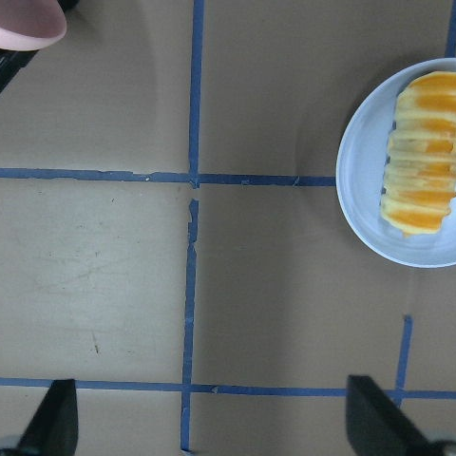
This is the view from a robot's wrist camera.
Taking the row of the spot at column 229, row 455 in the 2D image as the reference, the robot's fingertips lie above it.
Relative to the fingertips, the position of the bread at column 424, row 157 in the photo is higher.
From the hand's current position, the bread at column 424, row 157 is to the right.
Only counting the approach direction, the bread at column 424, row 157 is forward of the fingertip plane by 25 centimetres.
